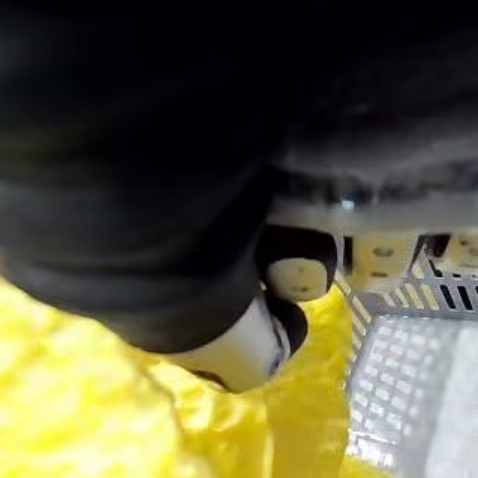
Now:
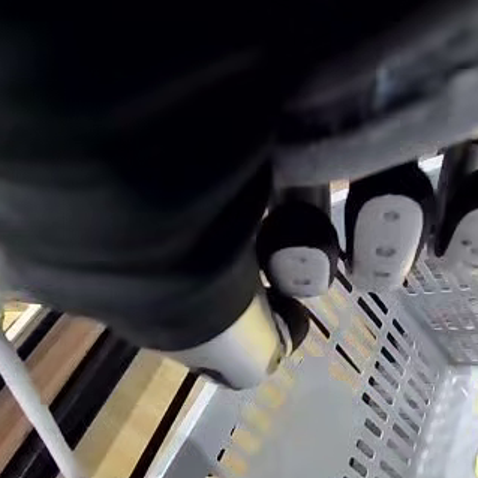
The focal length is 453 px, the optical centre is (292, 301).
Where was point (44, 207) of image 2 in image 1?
on the gripper
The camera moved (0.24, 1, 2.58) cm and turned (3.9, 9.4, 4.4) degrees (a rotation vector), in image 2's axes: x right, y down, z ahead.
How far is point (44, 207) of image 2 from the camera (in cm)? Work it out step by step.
Same point in image 1: it moves with the camera, so can't triangulate
Estimated depth ≈ 5.5 cm
